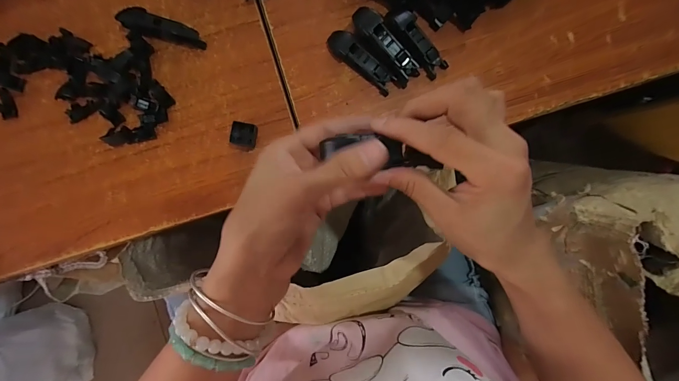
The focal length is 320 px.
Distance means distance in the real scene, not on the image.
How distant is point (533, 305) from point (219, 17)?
0.345 m

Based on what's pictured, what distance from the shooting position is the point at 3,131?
28.5 cm

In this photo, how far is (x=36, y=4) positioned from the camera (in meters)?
0.286

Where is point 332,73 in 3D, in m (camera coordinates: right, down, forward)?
(-0.006, -0.109, 0.297)

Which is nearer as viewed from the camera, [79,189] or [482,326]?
[79,189]

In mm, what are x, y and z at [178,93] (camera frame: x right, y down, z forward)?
(-146, -88, 290)

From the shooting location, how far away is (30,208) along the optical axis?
0.284m

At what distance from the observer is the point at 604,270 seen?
271 millimetres

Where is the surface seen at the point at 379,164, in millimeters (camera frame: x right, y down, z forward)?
(22, -15, 177)

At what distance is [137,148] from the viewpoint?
287mm

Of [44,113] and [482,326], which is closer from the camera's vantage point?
[44,113]

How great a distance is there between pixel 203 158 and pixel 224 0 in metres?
0.145

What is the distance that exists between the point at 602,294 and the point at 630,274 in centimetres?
3.5

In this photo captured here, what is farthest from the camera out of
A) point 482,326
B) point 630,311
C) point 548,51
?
point 482,326

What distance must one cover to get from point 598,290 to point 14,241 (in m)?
0.514

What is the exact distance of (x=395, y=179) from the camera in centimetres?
19.5

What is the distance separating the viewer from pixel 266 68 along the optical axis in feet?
0.964

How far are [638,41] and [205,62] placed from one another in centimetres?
41.4

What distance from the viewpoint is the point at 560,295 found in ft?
0.680

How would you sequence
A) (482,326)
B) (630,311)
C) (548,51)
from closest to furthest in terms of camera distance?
(630,311), (548,51), (482,326)

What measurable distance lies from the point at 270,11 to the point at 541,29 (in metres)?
0.256

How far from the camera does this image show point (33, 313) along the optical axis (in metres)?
0.823
